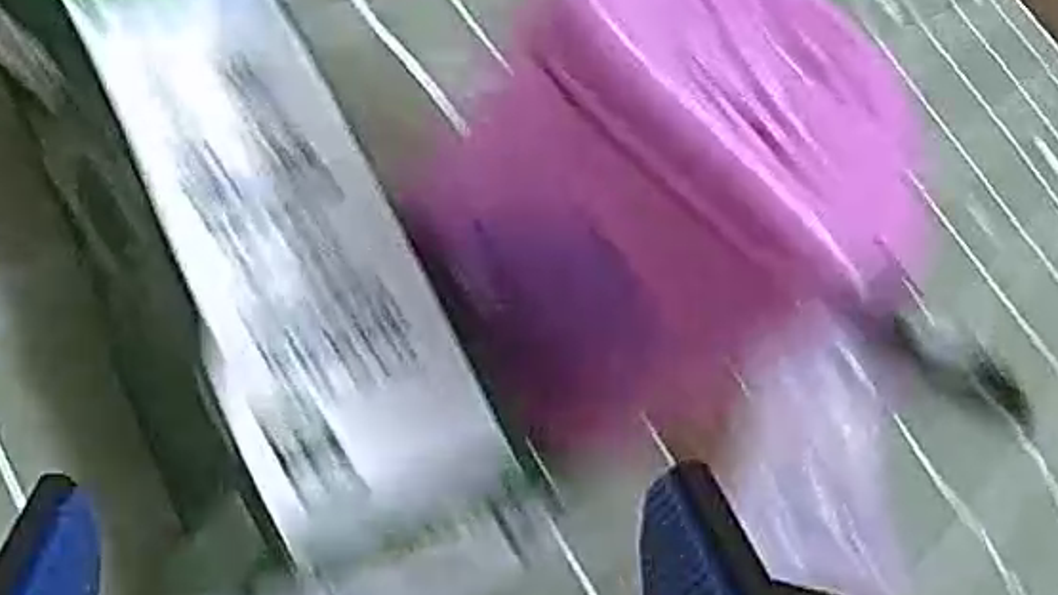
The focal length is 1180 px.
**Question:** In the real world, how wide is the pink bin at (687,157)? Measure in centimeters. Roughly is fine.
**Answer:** about 7cm

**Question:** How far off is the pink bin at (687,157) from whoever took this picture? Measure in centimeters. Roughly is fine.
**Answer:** about 19cm

